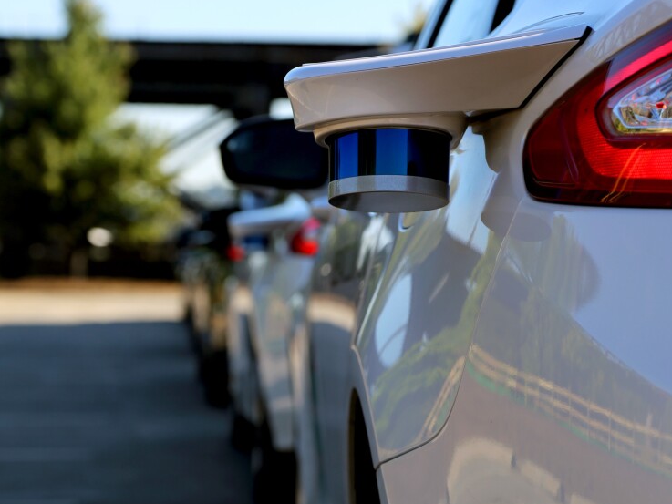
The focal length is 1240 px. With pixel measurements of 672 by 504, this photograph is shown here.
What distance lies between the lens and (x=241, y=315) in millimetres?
6952

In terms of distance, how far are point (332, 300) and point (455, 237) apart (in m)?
1.19

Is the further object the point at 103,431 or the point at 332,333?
the point at 103,431

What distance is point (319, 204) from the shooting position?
389cm

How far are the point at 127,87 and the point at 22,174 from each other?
3959mm

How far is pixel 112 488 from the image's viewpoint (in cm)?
629

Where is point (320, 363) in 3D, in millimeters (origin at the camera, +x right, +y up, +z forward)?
(-36, -262, 2926)

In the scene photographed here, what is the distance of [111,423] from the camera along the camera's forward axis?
8672mm

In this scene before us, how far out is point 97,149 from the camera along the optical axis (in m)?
35.4

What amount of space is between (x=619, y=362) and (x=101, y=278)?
3622cm

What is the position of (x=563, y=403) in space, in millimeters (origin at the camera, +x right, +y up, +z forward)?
(234, -156, 1277)

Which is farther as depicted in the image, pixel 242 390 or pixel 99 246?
pixel 99 246

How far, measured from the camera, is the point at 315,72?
157 centimetres

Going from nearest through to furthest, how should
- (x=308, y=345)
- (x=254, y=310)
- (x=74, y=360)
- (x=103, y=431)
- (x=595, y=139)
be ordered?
1. (x=595, y=139)
2. (x=308, y=345)
3. (x=254, y=310)
4. (x=103, y=431)
5. (x=74, y=360)

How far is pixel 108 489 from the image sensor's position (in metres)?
6.27

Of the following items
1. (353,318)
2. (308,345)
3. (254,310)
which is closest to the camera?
(353,318)

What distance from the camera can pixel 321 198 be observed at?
157 inches

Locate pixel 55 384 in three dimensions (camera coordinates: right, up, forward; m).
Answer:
(-2.51, -1.18, 11.17)

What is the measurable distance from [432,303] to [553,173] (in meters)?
0.35

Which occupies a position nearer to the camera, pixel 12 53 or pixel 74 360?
pixel 74 360

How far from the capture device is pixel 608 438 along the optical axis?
3.99 ft

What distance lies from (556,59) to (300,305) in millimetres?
2646

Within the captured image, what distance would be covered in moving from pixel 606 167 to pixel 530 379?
0.81ft
